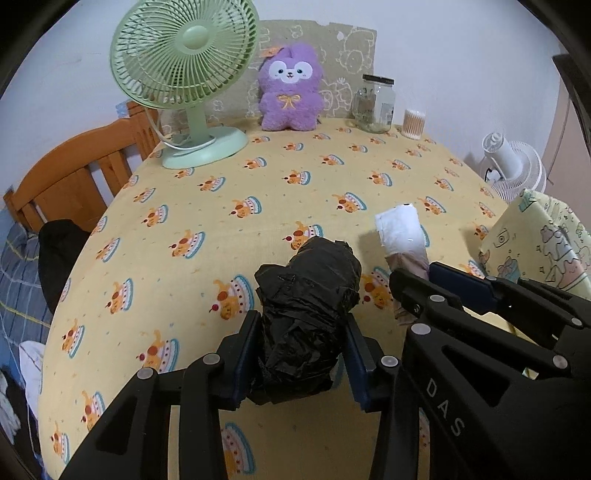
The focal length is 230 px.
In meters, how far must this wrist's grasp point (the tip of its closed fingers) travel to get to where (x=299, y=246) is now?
0.089

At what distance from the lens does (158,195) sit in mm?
272

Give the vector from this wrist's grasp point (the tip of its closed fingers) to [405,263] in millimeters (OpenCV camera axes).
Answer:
(67, -31, 0)

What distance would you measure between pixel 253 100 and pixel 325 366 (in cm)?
58.1

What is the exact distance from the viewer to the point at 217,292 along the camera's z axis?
0.568ft

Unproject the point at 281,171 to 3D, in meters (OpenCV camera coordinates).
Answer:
(-0.023, -0.121, 0.301)

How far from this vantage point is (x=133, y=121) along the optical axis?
38.0 centimetres

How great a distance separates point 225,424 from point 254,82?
24.07 inches

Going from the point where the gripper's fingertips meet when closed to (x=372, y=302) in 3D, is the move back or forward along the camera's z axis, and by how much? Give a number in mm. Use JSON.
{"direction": "forward", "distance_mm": 37}

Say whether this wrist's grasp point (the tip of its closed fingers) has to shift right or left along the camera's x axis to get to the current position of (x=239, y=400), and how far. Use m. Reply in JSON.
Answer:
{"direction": "left", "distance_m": 0.019}

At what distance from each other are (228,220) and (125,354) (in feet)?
0.549

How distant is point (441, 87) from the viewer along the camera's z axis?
0.430 meters

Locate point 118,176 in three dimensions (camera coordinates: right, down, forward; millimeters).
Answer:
(-528, -240, 481)

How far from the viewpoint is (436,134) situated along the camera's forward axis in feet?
1.831

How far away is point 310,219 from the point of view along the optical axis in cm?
23.0

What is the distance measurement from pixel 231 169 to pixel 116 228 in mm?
188

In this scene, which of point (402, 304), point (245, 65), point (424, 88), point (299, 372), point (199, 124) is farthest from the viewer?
point (424, 88)

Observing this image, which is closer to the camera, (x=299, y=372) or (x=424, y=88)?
(x=299, y=372)

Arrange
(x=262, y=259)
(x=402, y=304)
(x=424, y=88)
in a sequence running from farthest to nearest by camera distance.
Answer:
(x=424, y=88) → (x=262, y=259) → (x=402, y=304)

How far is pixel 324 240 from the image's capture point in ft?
0.432

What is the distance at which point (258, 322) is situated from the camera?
103 millimetres

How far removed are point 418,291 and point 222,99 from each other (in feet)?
1.906

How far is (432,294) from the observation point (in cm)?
9.5

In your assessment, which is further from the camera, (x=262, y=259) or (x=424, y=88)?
(x=424, y=88)

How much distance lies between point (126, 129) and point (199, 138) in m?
0.289

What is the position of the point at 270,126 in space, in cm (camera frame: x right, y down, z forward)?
(-5.8, -27.7, 41.9)

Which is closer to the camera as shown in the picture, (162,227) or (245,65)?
(162,227)
